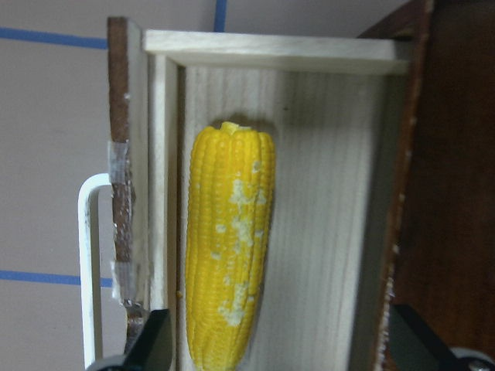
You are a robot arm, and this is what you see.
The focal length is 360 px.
* **the corn at (233, 158) gripper-relative location:** 0.9 inches left, 2.7 inches up, 1.8 inches forward.
